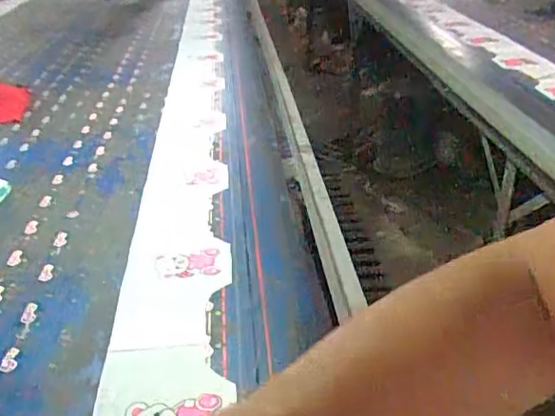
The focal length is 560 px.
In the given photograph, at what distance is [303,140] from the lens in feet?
4.079

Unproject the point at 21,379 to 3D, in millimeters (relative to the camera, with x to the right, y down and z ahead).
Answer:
(-258, 173, 566)

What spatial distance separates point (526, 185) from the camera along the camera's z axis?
133.8cm

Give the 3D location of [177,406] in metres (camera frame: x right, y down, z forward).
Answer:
(-0.095, 0.187, 0.535)

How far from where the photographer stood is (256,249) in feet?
2.607

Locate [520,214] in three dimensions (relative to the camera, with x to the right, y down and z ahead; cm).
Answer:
(53.2, 1.3, 124.7)

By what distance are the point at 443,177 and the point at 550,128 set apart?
1.109 ft

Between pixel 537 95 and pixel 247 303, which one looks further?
pixel 537 95

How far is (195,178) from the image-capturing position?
37.70 inches

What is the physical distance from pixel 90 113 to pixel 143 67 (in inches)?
12.78

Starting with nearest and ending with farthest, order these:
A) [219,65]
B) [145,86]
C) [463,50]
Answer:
[145,86]
[219,65]
[463,50]

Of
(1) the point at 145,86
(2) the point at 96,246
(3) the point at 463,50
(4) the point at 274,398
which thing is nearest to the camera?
(4) the point at 274,398

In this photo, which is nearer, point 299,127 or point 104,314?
point 104,314

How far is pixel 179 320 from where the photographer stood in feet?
2.078

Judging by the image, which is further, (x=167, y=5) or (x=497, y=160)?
(x=167, y=5)

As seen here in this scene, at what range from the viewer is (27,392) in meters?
0.552

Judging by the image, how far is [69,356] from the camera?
0.593 m

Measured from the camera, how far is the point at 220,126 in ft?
3.855

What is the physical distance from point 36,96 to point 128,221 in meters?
0.716

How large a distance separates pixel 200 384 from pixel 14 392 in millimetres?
182

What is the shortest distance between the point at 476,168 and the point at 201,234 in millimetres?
841

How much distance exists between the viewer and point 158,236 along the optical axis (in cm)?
78.7

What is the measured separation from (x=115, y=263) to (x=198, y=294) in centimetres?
13.9
